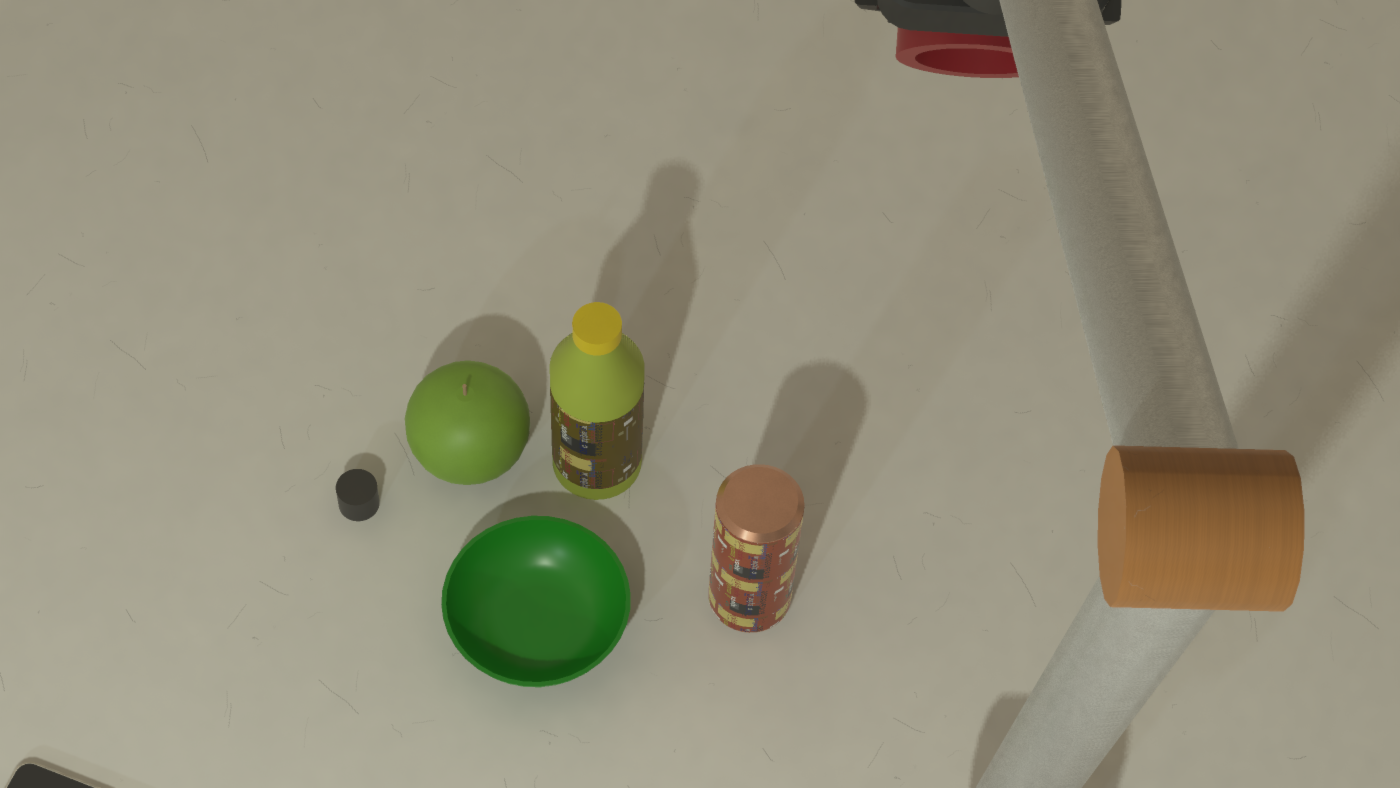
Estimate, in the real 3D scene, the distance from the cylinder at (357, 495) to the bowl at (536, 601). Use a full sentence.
The actual distance between the cylinder at (357, 495) and the bowl at (536, 601) is close to 0.13 m.
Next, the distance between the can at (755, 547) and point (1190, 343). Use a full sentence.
distance from the can at (755, 547) to point (1190, 343) is roughly 0.60 m
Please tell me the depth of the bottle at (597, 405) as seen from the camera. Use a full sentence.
The bottle at (597, 405) sits 1.63 m from the camera.
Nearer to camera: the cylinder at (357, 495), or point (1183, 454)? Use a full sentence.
From the camera's viewpoint, the closer of the cylinder at (357, 495) and point (1183, 454) is point (1183, 454).
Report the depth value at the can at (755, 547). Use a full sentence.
In camera coordinates, the can at (755, 547) has a depth of 1.59 m.
